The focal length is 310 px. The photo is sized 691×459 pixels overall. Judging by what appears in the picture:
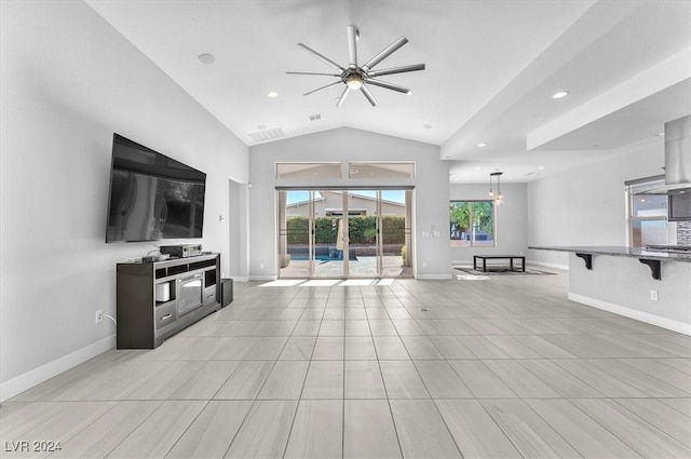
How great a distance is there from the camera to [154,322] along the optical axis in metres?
3.11

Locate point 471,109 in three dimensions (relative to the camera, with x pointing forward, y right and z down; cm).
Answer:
(549, 225, -215)

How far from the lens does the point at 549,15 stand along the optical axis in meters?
3.03

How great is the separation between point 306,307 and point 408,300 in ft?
5.73

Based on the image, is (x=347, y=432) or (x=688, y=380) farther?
(x=688, y=380)

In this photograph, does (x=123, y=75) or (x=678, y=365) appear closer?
(x=678, y=365)

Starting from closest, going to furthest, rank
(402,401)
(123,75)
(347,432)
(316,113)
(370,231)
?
(347,432)
(402,401)
(123,75)
(316,113)
(370,231)

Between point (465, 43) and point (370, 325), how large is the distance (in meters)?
3.64

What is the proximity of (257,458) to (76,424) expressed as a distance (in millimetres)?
1206

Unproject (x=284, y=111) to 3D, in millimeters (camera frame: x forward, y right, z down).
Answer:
(6004, -1194, -2304)

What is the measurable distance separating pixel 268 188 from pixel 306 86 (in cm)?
311

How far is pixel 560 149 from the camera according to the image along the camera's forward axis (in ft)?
19.3

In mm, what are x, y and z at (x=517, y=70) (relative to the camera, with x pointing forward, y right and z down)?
(4078, 2290, -2111)

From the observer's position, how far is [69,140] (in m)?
2.69

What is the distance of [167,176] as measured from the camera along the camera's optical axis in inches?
148

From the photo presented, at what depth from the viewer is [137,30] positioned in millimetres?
3307

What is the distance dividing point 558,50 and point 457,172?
6065 mm

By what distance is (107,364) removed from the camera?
8.96 feet

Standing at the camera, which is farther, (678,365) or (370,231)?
(370,231)

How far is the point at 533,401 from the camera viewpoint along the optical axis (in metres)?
2.05

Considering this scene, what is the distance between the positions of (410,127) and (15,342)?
6.77 meters

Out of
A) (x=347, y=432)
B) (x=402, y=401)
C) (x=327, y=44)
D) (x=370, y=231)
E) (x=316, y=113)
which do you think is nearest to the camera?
(x=347, y=432)

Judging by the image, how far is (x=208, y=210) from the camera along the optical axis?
545 centimetres
